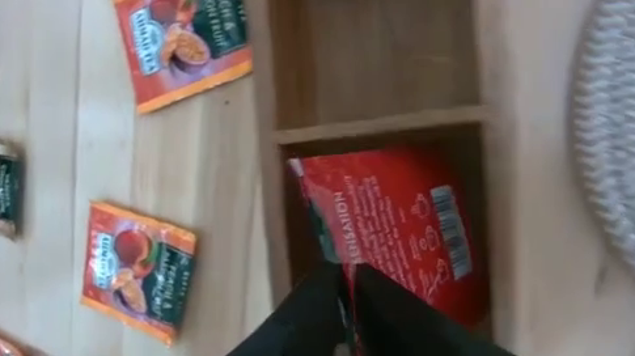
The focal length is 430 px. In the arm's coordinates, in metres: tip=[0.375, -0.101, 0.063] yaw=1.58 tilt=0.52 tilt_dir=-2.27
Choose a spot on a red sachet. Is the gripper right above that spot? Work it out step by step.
Red sachet: at (396, 246)
Going straight down, the gripper lands at: (395, 245)
Error right in the image ≈ 0.011 m
Error up in the image ≈ 0.007 m
Image right, in the arm's axes = (cos(yaw), sin(yaw)) = (cos(1.58), sin(1.58)) = (-0.009, 1.000)
Image up, in the arm's axes = (-sin(yaw), cos(yaw)) = (-1.000, -0.009)
Move = error right · image right + error up · image up = 0.011 · (-0.009, 1.000) + 0.007 · (-1.000, -0.009) = (-0.007, 0.011) m
Goal = tip + move = (0.375, -0.101) + (-0.007, 0.011) = (0.368, -0.090) m
Length of the move = √((-0.007)² + 0.011²) = 0.013 m
Lined up (within 0.02 m)? 0.013 < 0.02, so yes
